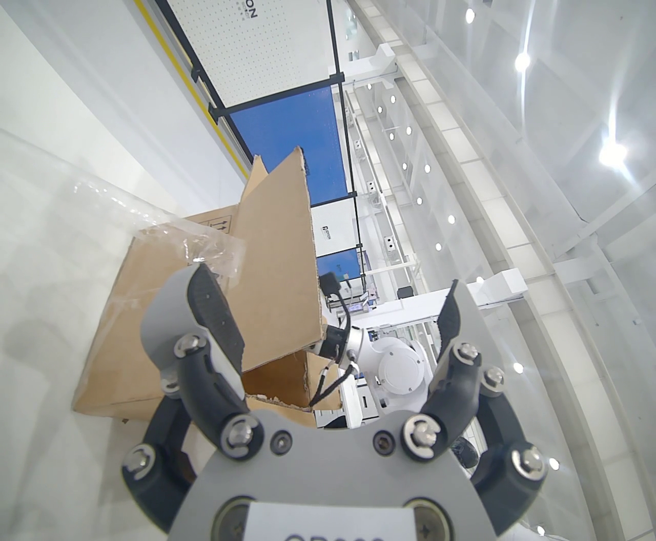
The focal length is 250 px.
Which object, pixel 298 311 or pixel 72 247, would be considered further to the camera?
pixel 72 247

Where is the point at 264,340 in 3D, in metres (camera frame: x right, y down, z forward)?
(-0.057, 0.058, 0.200)

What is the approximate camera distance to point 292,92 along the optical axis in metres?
2.029

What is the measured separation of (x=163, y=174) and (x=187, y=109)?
72.5cm

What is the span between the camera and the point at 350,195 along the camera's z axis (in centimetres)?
325.5

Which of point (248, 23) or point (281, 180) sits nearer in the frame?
point (281, 180)

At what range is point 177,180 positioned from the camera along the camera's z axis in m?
1.481

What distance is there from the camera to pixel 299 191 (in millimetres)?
252

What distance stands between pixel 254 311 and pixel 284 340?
0.046m

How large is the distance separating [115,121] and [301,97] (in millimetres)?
1478

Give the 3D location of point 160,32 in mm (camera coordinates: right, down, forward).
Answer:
(-1175, -1602, 1493)

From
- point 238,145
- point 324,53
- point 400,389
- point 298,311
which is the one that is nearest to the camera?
point 298,311

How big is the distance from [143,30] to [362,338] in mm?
2197

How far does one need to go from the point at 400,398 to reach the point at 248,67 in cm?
239.8

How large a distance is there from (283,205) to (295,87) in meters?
2.281

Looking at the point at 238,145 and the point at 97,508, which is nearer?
the point at 97,508

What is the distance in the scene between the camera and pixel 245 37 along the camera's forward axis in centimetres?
163.2

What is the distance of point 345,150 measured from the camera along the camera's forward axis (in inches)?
104.46

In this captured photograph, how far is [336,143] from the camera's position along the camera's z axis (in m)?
2.525

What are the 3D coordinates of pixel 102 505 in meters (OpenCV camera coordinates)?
(-0.230, 0.233, 0.212)

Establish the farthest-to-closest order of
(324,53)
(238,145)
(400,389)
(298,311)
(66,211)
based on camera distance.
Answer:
(238,145) > (324,53) > (400,389) > (66,211) > (298,311)

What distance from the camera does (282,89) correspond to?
6.530 ft

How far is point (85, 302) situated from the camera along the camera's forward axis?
10.15 inches
